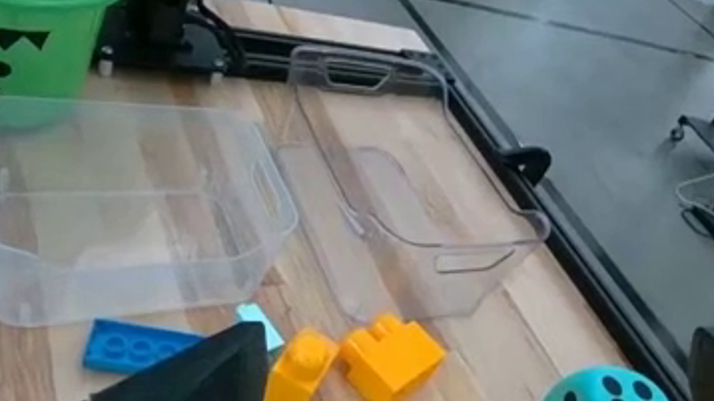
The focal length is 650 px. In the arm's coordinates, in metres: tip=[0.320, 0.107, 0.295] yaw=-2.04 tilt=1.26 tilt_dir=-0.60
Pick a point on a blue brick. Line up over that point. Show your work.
Blue brick: pixel (126, 346)
Spot straight below the gripper: below the picture
Offset right in the picture ~ -0.096 m
Offset up in the picture ~ 0.206 m
Picture right, in the arm's axes = (cos(yaw), sin(yaw)) = (cos(-2.04), sin(-2.04)) = (-0.452, -0.892)
Picture up, in the arm's axes = (-sin(yaw), cos(yaw)) = (0.892, -0.452)
Move = offset right * picture right + offset up * picture up = -0.096 * (-0.452, -0.892) + 0.206 * (0.892, -0.452) = (0.227, -0.007) m
Target = tip + move = (0.320, 0.107) + (0.227, -0.007) = (0.547, 0.100) m
Distance to move = sqrt(0.227**2 + (-0.007)**2) = 0.227 m
Lined up already (within 0.02 m)? 0.227 >= 0.02, so no
